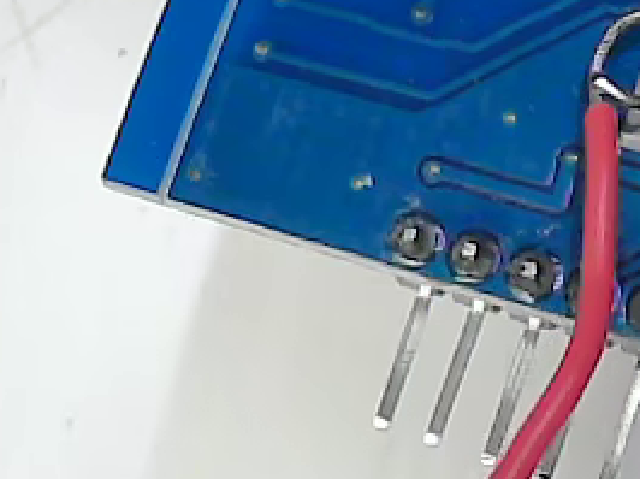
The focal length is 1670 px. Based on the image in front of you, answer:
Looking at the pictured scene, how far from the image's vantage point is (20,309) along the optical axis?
240 mm

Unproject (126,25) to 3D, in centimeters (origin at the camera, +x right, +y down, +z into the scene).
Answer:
(-3.0, -3.2, 24.6)

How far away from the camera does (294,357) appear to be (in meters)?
0.228

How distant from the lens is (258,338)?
230 millimetres

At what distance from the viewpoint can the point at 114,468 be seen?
231 mm

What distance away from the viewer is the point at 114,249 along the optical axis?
238 millimetres

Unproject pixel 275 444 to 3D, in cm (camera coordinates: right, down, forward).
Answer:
(-0.6, 2.8, 22.6)

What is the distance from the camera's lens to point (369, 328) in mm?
226

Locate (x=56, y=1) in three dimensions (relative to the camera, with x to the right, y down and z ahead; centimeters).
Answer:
(-4.1, -3.7, 25.0)

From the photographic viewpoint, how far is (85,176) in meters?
0.242

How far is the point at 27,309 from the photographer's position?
239mm

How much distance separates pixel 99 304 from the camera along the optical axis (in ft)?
0.776

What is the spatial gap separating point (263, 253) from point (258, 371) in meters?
0.017
